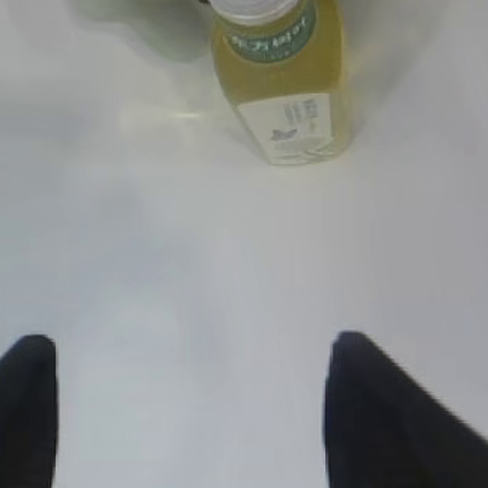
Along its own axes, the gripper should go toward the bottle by 3.8 centimeters right and 2.0 centimeters up.
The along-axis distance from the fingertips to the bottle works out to 20.8 centimeters.
